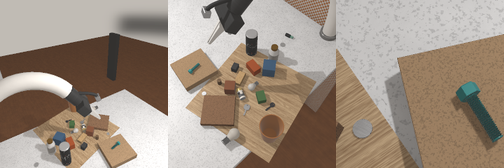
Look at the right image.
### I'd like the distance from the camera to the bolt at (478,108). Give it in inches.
I'd say 12.3 in.

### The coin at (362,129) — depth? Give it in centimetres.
The camera is 35.6 cm from the coin at (362,129).

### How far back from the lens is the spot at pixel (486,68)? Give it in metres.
0.342 m.

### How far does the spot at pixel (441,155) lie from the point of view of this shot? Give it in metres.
I'd say 0.313 m.

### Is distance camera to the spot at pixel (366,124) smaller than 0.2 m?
No.

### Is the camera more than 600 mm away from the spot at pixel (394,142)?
No.

